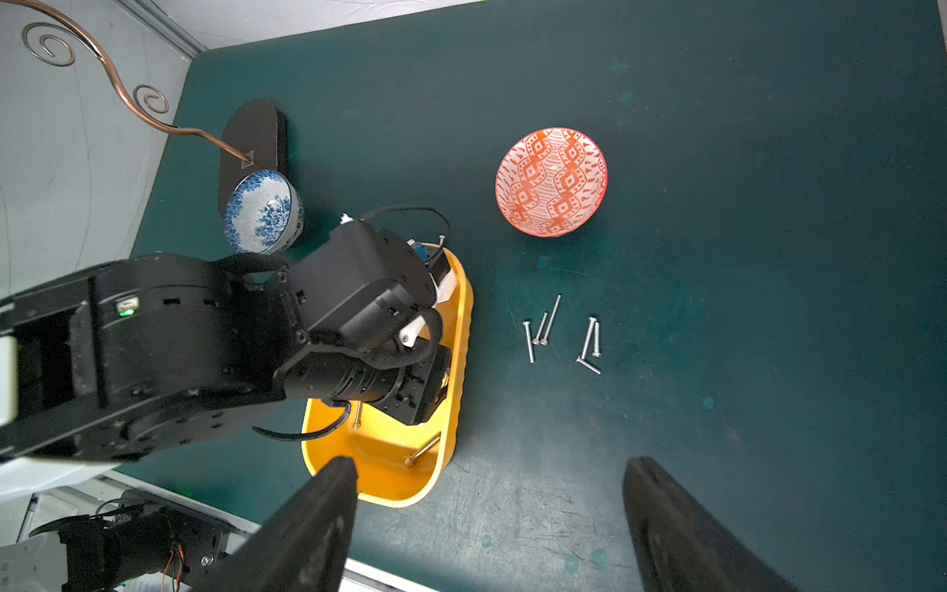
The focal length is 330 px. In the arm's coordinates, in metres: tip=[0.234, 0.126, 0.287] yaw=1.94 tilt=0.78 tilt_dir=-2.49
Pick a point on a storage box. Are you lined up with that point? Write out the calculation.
Storage box: pixel (395, 495)
Spot straight below the gripper: (552, 417)
Offset right in the image ≈ -0.156 m
Offset up in the image ≈ -0.071 m
Image right, in the arm's axes = (cos(yaw), sin(yaw)) = (cos(1.94), sin(1.94)) = (-0.361, 0.933)
Image up, in the arm's axes = (-sin(yaw), cos(yaw)) = (-0.933, -0.361)
Move = offset right * image right + offset up * image up = -0.156 * (-0.361, 0.933) + (-0.071) * (-0.933, -0.361) = (0.123, -0.120) m
Target = tip + move = (0.234, 0.126) + (0.123, -0.120) = (0.357, 0.006) m
Distance to move = sqrt(0.123^2 + (-0.120)^2) = 0.172 m
Lined up (within 0.02 m)? 0.172 >= 0.02, so no
